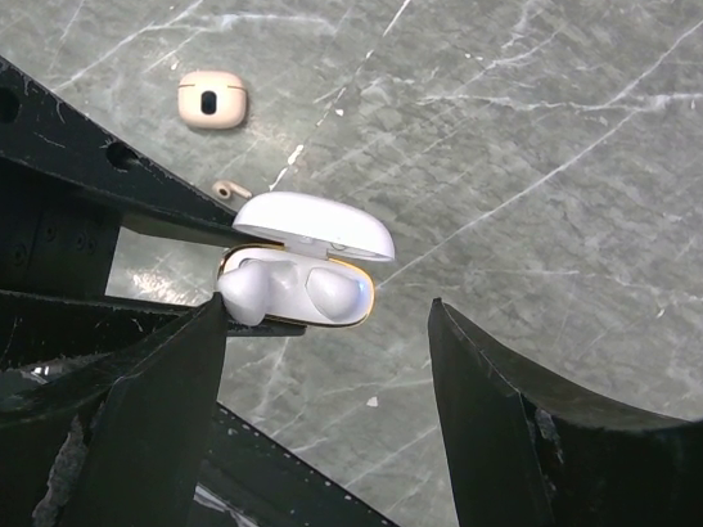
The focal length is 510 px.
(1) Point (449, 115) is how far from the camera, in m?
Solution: It's about 0.429 metres away.
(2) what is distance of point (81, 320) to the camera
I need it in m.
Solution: Point (81, 320) sits about 0.133 metres away.
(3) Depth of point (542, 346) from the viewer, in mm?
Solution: I'd say 437 millimetres.
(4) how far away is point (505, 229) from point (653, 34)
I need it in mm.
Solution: Estimated: 221 millimetres.
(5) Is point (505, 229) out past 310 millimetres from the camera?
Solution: yes
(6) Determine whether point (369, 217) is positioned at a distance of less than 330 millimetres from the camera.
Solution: yes
